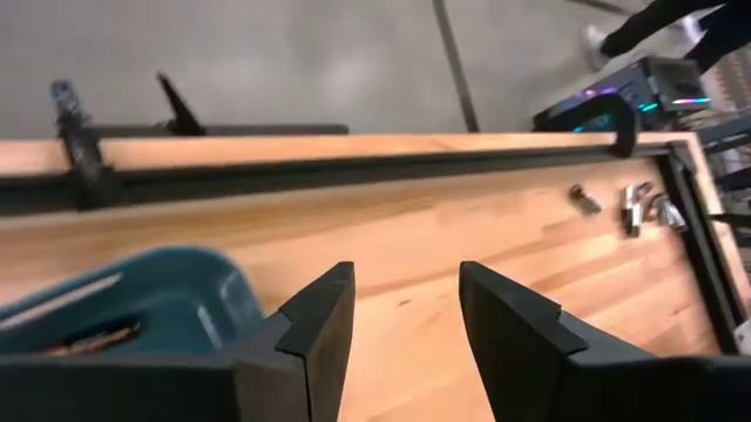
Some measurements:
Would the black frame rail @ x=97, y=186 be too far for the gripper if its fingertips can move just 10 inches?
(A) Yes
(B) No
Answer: B
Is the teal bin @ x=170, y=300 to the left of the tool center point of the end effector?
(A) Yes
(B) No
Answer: A
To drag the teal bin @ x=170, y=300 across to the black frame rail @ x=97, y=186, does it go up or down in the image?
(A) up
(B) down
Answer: A
